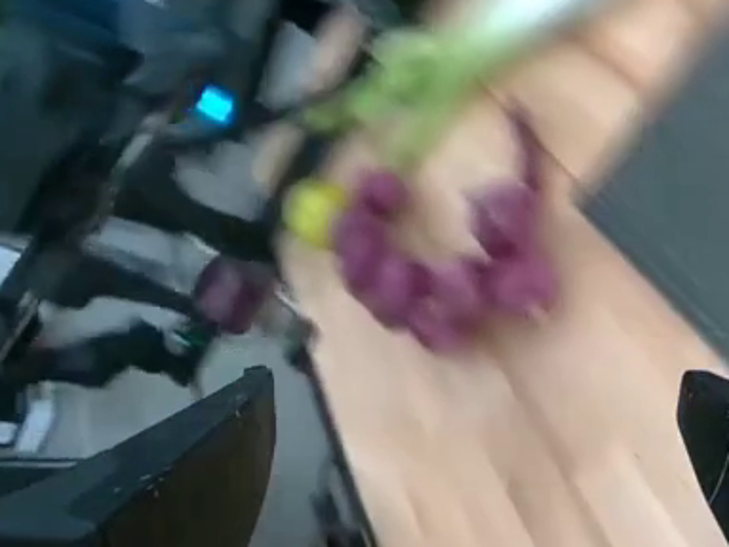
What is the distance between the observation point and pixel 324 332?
0.68 metres

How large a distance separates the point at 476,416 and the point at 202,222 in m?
0.45

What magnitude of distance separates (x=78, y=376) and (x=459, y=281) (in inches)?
24.36

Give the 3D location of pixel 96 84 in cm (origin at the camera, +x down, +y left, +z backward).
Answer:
(-8.4, 11.9, -29.1)

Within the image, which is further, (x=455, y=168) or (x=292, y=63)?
(x=292, y=63)

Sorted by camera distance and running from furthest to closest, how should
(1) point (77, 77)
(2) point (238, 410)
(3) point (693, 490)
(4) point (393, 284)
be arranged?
1. (4) point (393, 284)
2. (3) point (693, 490)
3. (1) point (77, 77)
4. (2) point (238, 410)

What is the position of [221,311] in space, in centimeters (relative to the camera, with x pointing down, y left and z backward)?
(1.9, 6.9, -31.2)

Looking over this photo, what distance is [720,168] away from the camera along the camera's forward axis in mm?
354

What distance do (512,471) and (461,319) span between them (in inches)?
4.53

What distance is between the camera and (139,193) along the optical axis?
0.73m

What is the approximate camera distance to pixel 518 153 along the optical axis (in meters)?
0.50

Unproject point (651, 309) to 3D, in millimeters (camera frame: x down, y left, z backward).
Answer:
(23, -180, -368)

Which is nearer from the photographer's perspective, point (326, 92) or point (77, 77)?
point (77, 77)

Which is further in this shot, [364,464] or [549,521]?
[364,464]

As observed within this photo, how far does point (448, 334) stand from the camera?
46.4 cm

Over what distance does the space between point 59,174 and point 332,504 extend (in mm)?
408

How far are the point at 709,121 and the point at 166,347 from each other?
75.4 centimetres

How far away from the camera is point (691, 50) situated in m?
0.39

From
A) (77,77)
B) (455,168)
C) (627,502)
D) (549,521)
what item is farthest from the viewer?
(455,168)

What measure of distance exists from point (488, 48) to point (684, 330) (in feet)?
0.98

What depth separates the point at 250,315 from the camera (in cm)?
32.0

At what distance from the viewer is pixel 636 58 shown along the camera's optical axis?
1.391 feet

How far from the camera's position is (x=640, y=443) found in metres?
0.35
